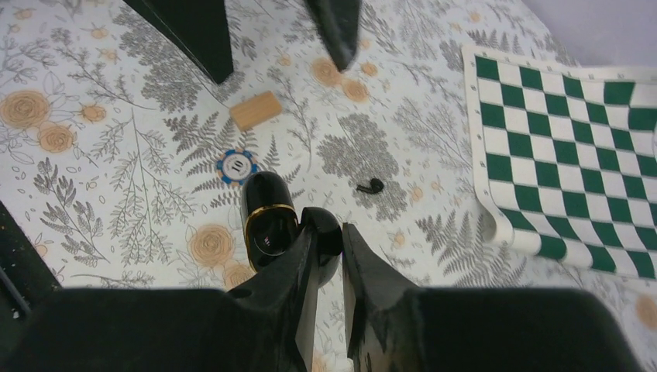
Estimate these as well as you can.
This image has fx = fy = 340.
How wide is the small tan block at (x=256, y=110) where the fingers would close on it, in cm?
2.9 cm.
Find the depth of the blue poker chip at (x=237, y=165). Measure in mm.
341 mm.
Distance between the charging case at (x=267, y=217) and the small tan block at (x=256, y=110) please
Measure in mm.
243 mm.
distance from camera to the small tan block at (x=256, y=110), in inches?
13.9 in.
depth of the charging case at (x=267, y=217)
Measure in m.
0.135 m.
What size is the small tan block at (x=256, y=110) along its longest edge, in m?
0.053 m.
